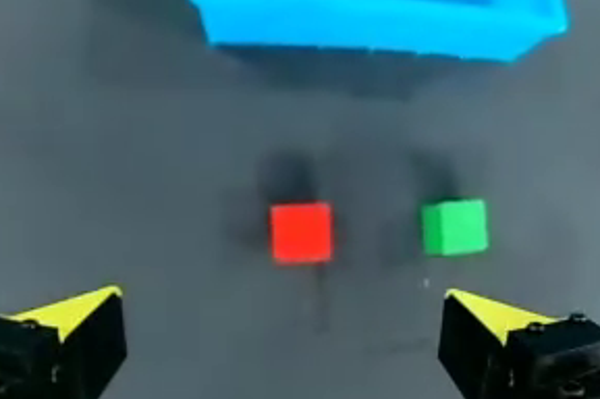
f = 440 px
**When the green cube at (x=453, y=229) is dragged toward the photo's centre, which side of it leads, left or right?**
left

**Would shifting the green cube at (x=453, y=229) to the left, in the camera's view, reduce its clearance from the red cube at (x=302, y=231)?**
yes

